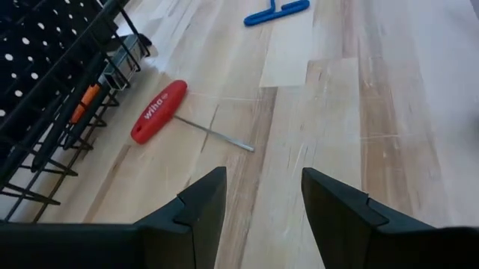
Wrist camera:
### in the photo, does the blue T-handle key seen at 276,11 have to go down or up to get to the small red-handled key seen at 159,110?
Down

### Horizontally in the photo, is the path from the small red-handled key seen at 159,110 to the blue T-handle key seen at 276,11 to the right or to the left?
Right

